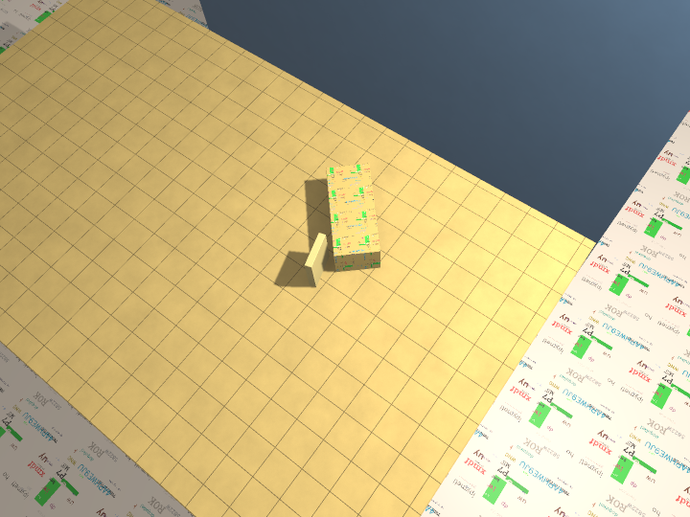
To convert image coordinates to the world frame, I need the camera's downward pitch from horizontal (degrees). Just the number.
63
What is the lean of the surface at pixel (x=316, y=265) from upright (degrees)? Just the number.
1
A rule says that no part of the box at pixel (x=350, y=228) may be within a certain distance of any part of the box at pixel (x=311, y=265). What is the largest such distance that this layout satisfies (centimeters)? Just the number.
1.1
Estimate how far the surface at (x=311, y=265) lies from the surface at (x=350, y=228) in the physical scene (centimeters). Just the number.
11.1
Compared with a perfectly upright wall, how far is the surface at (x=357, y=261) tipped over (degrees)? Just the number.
0
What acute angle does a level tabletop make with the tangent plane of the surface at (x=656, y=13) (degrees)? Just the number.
90
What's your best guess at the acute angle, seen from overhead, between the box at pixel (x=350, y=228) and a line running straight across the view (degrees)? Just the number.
85
